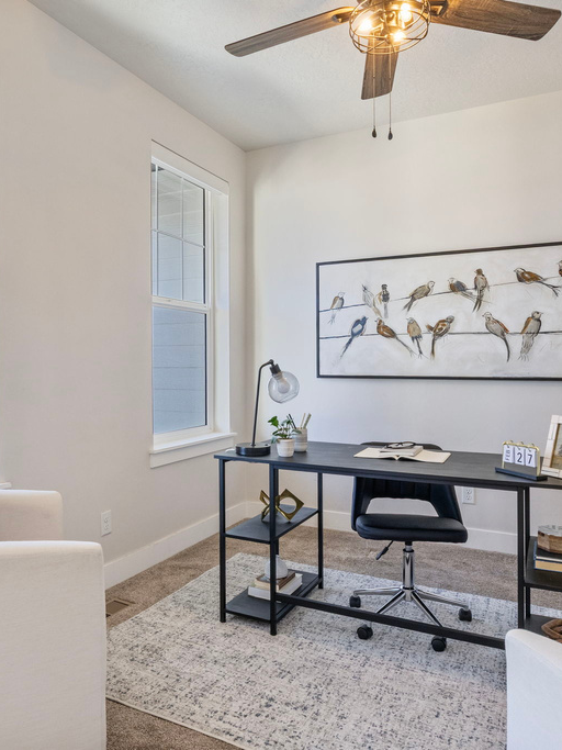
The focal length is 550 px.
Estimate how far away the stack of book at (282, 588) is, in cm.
258.4
